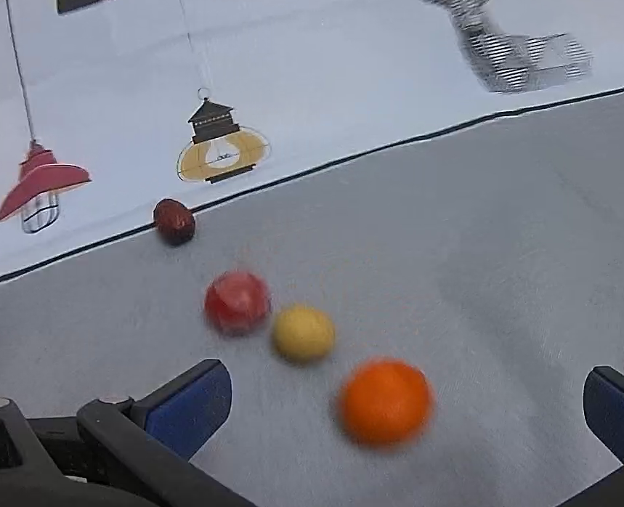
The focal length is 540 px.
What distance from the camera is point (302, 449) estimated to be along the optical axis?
8.39 inches

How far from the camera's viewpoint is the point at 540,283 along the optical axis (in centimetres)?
25.8

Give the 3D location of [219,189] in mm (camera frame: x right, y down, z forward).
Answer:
(-61, -41, 351)

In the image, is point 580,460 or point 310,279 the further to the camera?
point 310,279

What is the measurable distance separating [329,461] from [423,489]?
0.04m

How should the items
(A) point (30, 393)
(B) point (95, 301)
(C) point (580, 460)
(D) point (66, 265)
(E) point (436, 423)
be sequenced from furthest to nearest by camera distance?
1. (D) point (66, 265)
2. (B) point (95, 301)
3. (A) point (30, 393)
4. (E) point (436, 423)
5. (C) point (580, 460)

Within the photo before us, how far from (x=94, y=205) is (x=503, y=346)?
0.896 ft

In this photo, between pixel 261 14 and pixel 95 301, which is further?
pixel 261 14

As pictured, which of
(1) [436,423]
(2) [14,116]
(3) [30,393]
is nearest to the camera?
(1) [436,423]

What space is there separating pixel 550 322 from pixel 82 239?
283mm

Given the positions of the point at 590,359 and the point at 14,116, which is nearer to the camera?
the point at 590,359

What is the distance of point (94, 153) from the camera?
37.1 cm

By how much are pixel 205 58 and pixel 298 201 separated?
150mm

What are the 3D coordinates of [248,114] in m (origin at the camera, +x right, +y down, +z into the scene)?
(-0.048, -0.101, 0.389)

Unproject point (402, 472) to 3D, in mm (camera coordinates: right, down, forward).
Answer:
(33, 86, 198)

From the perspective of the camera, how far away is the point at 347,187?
337mm

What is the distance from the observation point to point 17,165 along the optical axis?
14.41 inches

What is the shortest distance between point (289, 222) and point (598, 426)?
230 mm

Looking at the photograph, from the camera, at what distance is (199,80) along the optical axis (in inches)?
15.38

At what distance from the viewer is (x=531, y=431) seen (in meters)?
0.20

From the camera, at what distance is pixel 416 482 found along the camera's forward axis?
194 mm

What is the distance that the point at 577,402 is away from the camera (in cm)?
20.5
